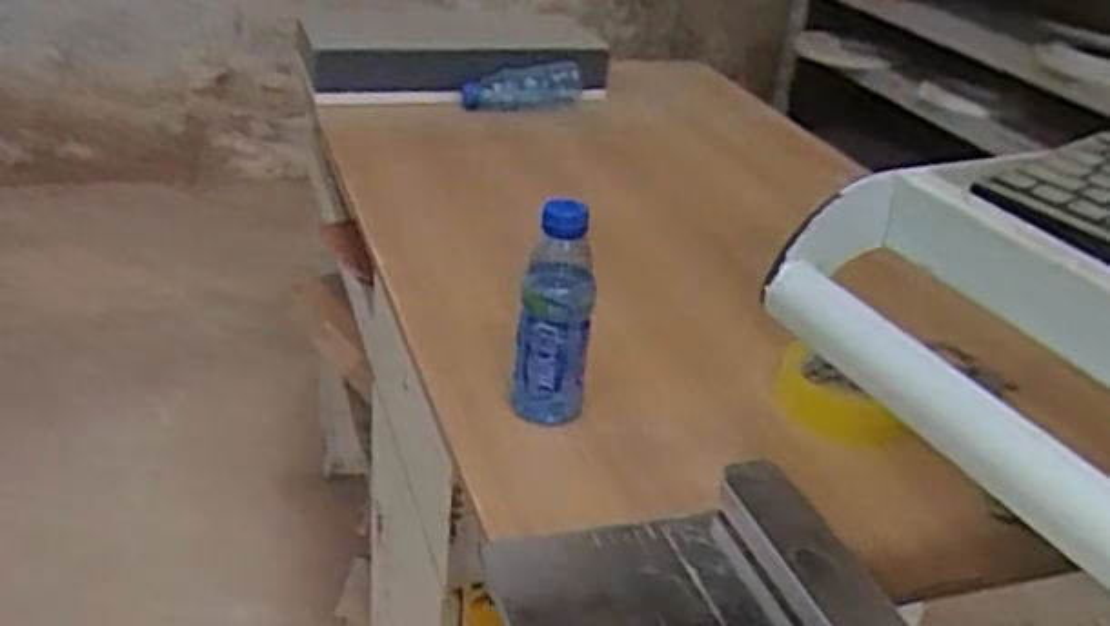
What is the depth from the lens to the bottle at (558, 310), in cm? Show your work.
Edge pixels: (570, 198), (542, 425)
Physical size across the view ≈ 21.4 cm
Size in the image = √((570 - 542)² + (425 - 198)²) = 229 px
Focal length ≈ 1060 px
Depth = focal length × physical size / size in the image = 1060 × 21.4 / 229 = 99.1 cm
